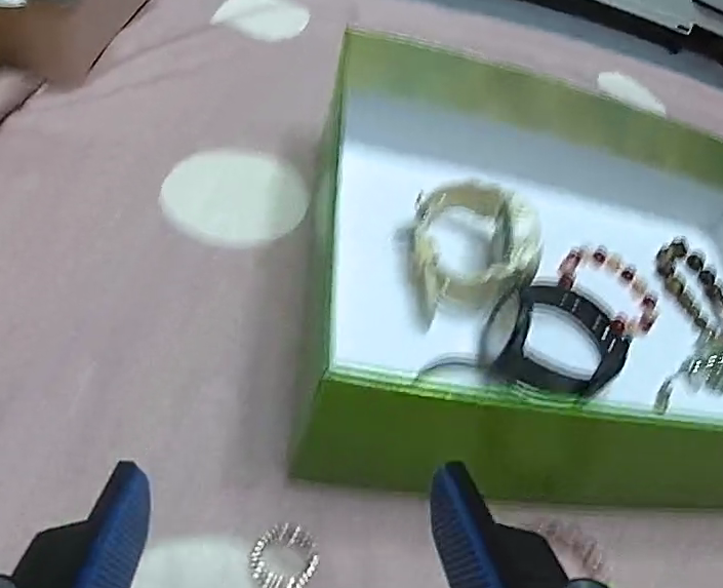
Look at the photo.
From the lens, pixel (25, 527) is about 0.178 m away.
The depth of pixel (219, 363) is 0.239 m.
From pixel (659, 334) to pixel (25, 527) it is 0.306 m.
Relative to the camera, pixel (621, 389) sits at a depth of 0.278 m.
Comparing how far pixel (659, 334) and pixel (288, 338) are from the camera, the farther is pixel (659, 334).
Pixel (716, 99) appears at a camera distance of 0.558 m.
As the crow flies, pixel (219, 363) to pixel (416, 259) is 0.099 m.
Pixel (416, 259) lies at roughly 0.279 m from the camera.
